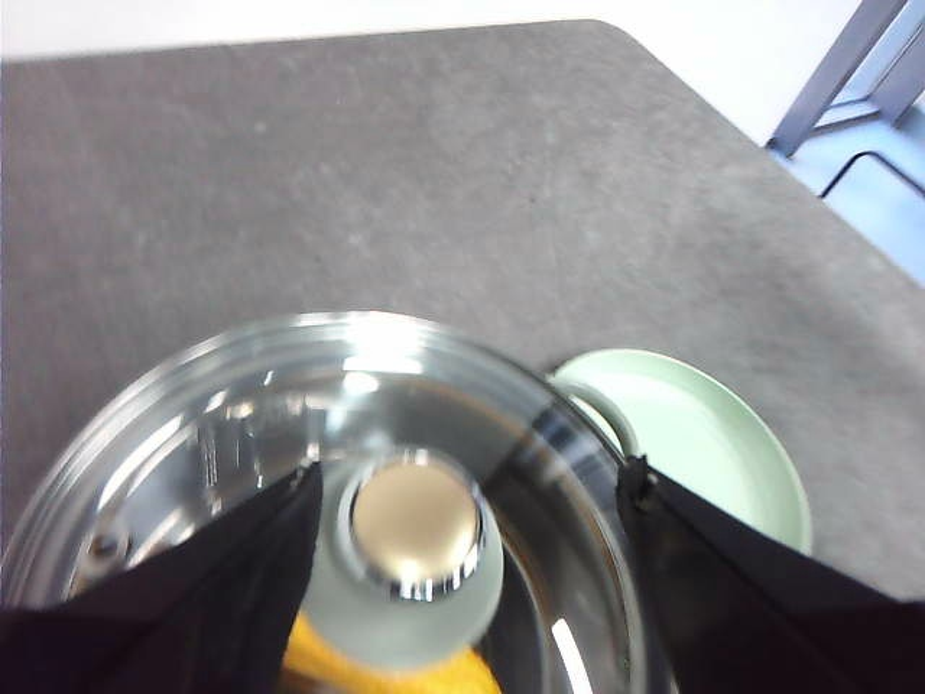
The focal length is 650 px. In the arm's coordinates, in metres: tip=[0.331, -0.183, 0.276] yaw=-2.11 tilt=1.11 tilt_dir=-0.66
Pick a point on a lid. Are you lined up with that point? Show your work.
Lid: pixel (362, 477)
Where the gripper would land, going straight down: (399, 640)
Offset right in the picture: about -0.018 m
Offset up in the picture: about 0.039 m
Picture right, in the arm's axes = (cos(yaw), sin(yaw)) = (cos(-2.11), sin(-2.11)) = (-0.513, -0.858)
Picture up, in the arm's axes = (-sin(yaw), cos(yaw)) = (0.858, -0.513)
Move = offset right * picture right + offset up * picture up = -0.018 * (-0.513, -0.858) + 0.039 * (0.858, -0.513) = (0.043, -0.005) m
Goal = tip + move = (0.331, -0.183) + (0.043, -0.005) = (0.374, -0.188) m
Length of the move = sqrt(0.043^2 + (-0.005)^2) = 0.043 m
Lined up (within 0.02 m)? 0.043 >= 0.02, so no
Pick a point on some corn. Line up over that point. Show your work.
Corn: pixel (340, 668)
Where the gripper would land, going straight down: (399, 640)
Offset right in the picture: about -0.016 m
Offset up in the picture: about -0.007 m
Picture right, in the arm's axes = (cos(yaw), sin(yaw)) = (cos(-2.11), sin(-2.11)) = (-0.513, -0.858)
Picture up, in the arm's axes = (-sin(yaw), cos(yaw)) = (0.858, -0.513)
Move = offset right * picture right + offset up * picture up = -0.016 * (-0.513, -0.858) + (-0.007) * (0.858, -0.513) = (0.002, 0.017) m
Goal = tip + move = (0.331, -0.183) + (0.002, 0.017) = (0.333, -0.166) m
Length of the move = sqrt(0.002^2 + 0.017^2) = 0.017 m
Lined up before moving (within 0.02 m)? 0.017 < 0.02, so yes
